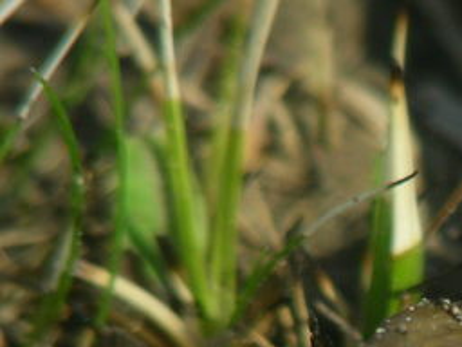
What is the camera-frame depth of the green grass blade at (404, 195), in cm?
125.5
